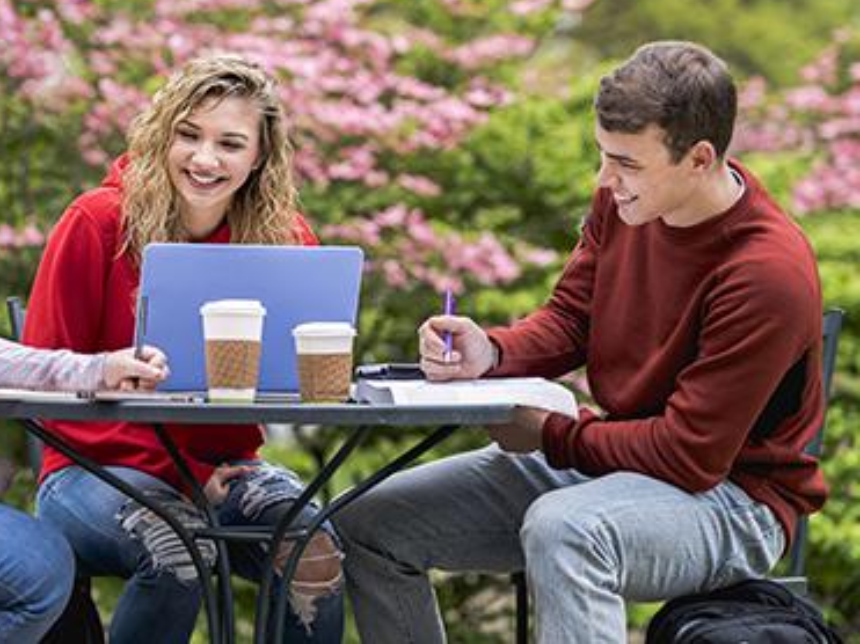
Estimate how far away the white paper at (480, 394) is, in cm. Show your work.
Endpoints: (357, 386), (575, 397)
Actual span ≈ 32.6 cm
Span in the image = √((575 − 357)² + (397 − 386)²) = 218 px
Focal length ≈ 4340 px
Depth = focal length × actual span ÷ span in the image = 4340 × 32.6 ÷ 218 = 649.0 cm
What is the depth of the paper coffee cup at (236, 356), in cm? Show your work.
Endpoints: (233, 299), (233, 401)
Actual span ≈ 14.6 cm
Span in the image = 401 − 299 = 102 px
Depth = focal length × actual span ÷ span in the image = 4340 × 14.6 ÷ 102 = 621.2 cm
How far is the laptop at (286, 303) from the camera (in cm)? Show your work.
Endpoints: (142, 318), (357, 318)
Actual span ≈ 32.0 cm
Span in the image = 357 − 142 = 215 px
Depth = focal length × actual span ÷ span in the image = 4340 × 32.0 ÷ 215 = 646.0 cm
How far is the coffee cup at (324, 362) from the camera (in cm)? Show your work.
Endpoints: (324, 322), (324, 403)
Actual span ≈ 11.6 cm
Span in the image = 403 − 322 = 81 px
Depth = focal length × actual span ÷ span in the image = 4340 × 11.6 ÷ 81 = 621.5 cm
